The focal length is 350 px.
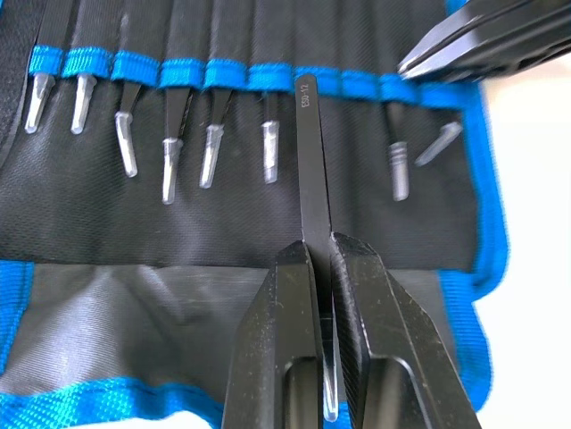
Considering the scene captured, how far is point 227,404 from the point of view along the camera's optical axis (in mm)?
54

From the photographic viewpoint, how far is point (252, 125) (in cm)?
14.0

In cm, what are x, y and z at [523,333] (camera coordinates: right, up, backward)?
(9.2, -4.6, -13.4)

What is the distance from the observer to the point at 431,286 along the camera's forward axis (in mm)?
131

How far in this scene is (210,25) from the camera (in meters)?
0.14

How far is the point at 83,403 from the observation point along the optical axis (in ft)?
0.33

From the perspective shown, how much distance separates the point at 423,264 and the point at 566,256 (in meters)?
0.07

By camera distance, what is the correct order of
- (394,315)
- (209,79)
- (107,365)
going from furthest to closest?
(209,79) > (107,365) > (394,315)

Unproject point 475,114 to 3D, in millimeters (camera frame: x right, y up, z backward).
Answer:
(83, 43, -151)

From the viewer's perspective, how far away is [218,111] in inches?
5.42

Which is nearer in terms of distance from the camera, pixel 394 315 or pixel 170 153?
pixel 394 315

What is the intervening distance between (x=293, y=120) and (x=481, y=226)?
0.283 feet

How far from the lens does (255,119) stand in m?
0.14

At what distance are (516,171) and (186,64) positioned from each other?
147 millimetres

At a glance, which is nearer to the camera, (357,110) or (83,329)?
(83,329)

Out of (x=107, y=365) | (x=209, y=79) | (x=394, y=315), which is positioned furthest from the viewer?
(x=209, y=79)

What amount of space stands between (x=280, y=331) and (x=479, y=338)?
0.318 ft

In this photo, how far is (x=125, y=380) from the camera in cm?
10.6

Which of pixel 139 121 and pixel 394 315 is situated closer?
pixel 394 315

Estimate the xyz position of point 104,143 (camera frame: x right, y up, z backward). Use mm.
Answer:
(-68, 26, -130)

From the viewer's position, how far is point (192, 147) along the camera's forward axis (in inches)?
5.30

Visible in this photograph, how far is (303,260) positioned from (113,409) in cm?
7.4

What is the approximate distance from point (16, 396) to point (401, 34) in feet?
0.65
